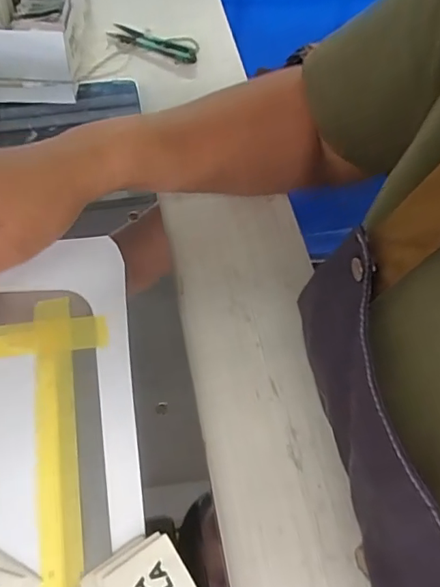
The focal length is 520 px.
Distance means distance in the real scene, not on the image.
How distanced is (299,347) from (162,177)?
6.25 inches

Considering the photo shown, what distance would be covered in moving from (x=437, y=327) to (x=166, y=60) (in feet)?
1.366

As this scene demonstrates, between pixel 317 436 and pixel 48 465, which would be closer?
pixel 48 465

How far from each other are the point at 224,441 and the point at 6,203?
20.6 centimetres

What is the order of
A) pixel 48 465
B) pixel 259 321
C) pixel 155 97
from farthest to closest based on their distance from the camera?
pixel 155 97 → pixel 259 321 → pixel 48 465

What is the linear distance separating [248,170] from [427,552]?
280 mm

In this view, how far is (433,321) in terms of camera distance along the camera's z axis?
0.236 metres

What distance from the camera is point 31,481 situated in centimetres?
30.4

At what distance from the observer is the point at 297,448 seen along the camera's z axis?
348 mm

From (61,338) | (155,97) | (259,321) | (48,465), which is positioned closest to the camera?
(48,465)

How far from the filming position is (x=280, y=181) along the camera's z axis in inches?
16.77

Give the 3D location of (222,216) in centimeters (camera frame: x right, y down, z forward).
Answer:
(0.1, -6.5, 44.0)

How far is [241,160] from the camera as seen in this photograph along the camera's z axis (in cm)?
39.0

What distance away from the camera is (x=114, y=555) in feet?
0.923

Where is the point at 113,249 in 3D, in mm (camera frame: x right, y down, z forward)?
(-82, -34, 388)

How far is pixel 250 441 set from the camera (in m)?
0.347

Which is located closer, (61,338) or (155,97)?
(61,338)

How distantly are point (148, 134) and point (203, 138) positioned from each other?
43 millimetres

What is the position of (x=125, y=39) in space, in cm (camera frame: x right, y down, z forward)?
(-9.9, -26.6, 53.3)

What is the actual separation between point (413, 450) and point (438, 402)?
0.023 metres

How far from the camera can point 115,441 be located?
0.330 meters

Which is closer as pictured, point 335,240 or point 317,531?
point 317,531

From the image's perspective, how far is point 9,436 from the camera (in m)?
0.318
